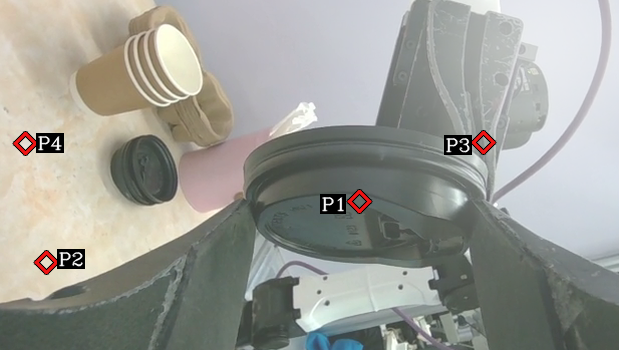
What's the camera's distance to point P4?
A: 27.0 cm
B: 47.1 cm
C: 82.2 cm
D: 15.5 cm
B
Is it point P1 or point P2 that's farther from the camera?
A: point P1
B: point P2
B
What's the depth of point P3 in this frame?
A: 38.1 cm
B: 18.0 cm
B
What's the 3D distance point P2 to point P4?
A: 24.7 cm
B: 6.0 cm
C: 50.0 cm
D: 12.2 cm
D
